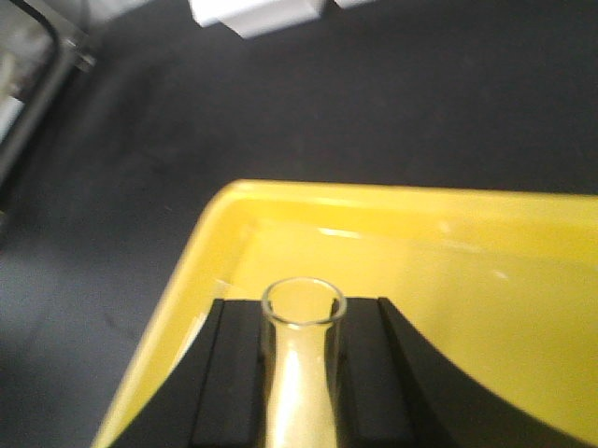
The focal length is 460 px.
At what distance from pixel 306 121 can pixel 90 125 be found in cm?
55.8

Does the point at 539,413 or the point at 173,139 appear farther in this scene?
the point at 173,139

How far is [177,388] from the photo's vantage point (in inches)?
3.12

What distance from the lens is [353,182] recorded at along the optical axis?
355 mm

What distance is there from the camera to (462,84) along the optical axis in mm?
334

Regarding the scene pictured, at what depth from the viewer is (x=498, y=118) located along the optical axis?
0.988ft

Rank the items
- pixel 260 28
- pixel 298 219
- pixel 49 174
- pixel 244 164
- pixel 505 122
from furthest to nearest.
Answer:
pixel 49 174 → pixel 260 28 → pixel 244 164 → pixel 298 219 → pixel 505 122

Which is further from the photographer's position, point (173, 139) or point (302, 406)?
point (173, 139)

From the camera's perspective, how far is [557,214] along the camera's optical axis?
0.22 m

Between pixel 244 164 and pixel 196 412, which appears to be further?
pixel 244 164

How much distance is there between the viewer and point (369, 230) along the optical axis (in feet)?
1.03

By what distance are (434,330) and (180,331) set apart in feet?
0.67

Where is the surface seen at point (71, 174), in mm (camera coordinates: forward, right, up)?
(770, -378, 59)

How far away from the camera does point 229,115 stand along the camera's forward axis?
528 millimetres

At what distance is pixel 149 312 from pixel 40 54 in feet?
2.27

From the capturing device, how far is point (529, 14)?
32.6 centimetres

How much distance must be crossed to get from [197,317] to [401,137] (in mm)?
214

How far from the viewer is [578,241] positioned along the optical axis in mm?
213

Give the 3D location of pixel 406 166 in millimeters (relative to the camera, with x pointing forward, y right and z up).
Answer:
(328, 77, 30)

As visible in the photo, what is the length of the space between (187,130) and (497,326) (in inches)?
17.53

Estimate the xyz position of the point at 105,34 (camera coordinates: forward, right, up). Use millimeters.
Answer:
(997, -417, 378)

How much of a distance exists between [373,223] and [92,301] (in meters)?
0.37

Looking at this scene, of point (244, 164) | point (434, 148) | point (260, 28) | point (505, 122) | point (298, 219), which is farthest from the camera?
point (260, 28)
